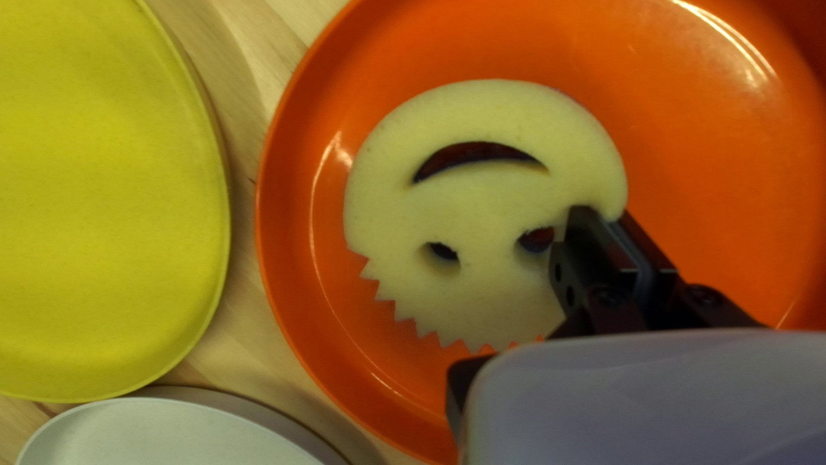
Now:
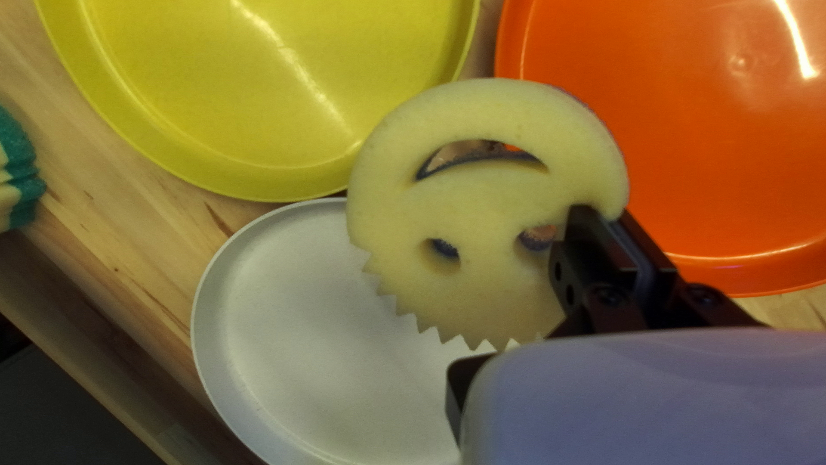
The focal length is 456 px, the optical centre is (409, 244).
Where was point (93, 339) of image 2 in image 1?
out of view
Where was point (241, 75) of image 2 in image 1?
[19, 269]
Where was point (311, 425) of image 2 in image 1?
out of view
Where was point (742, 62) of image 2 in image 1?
hidden
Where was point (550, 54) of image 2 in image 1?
[335, 241]
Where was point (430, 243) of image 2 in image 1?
moved
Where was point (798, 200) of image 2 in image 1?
hidden
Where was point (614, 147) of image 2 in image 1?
moved
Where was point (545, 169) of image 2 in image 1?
moved
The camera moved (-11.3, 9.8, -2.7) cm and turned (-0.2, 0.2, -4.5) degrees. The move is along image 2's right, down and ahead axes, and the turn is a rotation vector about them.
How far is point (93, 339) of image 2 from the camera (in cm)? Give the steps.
In image 1: out of view, so can't triangulate
Depth by eye ≈ 37.4 cm
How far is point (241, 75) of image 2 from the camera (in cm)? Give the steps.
In image 1: (19, 269)
Lens distortion: small
With the camera's turn undone = (19, 269) rotated by (0.2, -0.2, 4.5) degrees = (16, 237)
Disparity in x = 16 - 241 = -225 px
Pixels from centre = 16 - 409 = -393 px
Depth = (focal length · move right - pixels from centre · move ahead) / disparity = (456 · (-11.3) - (-393) · (-2.7)) / (-225) = (-5152.8 - 1061.1) / (-225) = -6213.9 / (-225) = 27.6 cm
